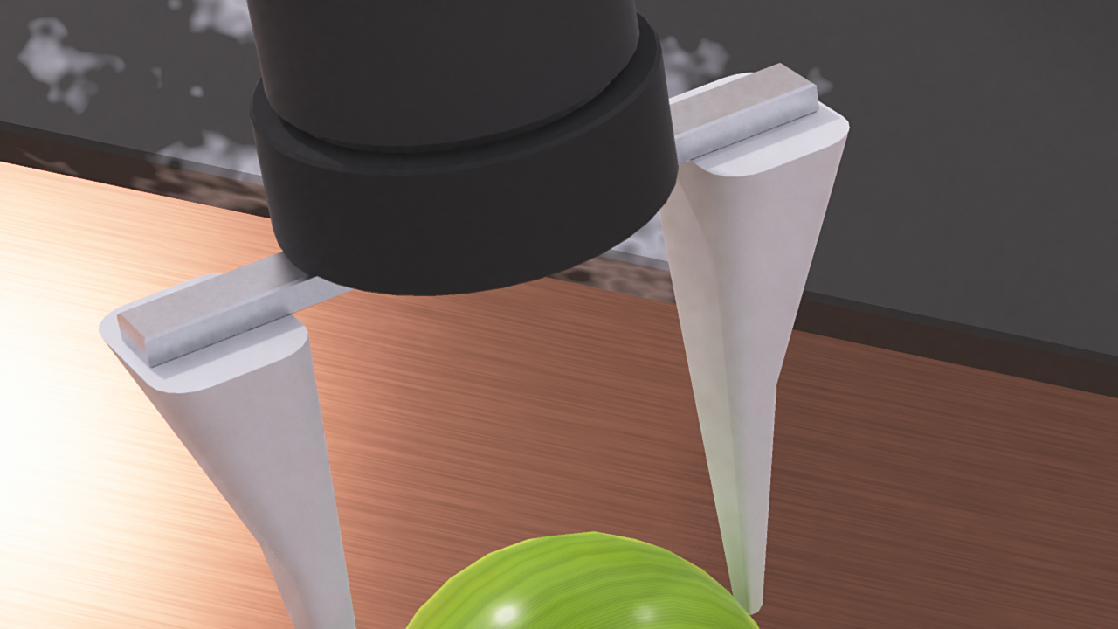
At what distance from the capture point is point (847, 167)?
111.4cm

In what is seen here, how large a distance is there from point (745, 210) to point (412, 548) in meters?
1.017

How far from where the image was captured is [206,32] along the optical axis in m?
1.131

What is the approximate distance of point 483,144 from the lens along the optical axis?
65.4 cm

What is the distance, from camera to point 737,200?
2.295 ft

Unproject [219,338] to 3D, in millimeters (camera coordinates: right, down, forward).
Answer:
(-58, 4, 670)

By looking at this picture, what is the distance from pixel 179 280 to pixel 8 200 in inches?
3.47

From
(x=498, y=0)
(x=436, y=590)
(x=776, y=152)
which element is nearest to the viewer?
(x=498, y=0)

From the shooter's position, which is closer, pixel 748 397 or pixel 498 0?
pixel 498 0

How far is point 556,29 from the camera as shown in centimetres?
64.7

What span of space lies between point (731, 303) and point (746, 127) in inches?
1.28

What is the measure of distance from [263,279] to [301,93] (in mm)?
37

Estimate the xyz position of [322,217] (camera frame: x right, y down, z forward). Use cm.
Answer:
(-4.0, -1.7, 66.2)

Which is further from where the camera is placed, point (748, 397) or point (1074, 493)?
point (1074, 493)

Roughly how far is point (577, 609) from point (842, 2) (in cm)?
44.8

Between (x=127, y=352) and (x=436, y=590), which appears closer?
(x=127, y=352)

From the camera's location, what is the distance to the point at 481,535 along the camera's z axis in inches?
67.23

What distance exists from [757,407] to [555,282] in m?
1.023

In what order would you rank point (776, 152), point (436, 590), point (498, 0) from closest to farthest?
point (498, 0) → point (776, 152) → point (436, 590)

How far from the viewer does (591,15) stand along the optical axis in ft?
2.141

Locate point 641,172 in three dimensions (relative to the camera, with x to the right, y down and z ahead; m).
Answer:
(0.014, -0.024, 0.667)

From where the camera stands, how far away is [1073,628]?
1690 mm

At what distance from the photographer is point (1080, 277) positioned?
1.101 meters
